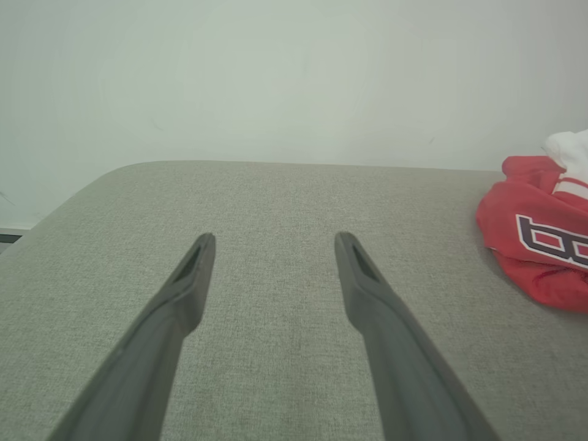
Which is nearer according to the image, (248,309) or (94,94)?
(248,309)

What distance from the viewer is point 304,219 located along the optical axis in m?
0.32

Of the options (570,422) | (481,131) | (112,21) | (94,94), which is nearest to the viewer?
(570,422)

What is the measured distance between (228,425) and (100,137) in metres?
0.66

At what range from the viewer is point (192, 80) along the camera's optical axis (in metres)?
0.57

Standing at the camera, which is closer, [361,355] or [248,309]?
[361,355]

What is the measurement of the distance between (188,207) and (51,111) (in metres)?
0.51

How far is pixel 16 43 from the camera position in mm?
522

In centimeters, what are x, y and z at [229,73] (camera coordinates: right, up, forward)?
(-12.2, 27.9, 56.6)

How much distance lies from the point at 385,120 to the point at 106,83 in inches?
22.07

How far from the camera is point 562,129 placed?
0.63m

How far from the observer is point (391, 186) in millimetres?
406

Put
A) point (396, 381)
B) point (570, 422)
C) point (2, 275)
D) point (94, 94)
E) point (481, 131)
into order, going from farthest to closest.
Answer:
point (481, 131), point (94, 94), point (2, 275), point (570, 422), point (396, 381)

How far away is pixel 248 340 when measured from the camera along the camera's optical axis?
0.21 meters

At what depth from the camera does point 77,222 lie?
324 millimetres

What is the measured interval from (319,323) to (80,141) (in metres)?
0.68

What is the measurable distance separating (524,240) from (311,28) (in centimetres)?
48.1

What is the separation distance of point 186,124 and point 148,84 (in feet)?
0.33

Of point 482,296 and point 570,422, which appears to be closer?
point 570,422

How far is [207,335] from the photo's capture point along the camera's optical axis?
20.8 centimetres

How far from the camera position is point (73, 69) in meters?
0.55

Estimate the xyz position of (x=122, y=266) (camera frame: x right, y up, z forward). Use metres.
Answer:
(-0.157, -0.042, 0.258)

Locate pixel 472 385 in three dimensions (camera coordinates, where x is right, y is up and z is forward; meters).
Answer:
(0.115, -0.107, 0.192)
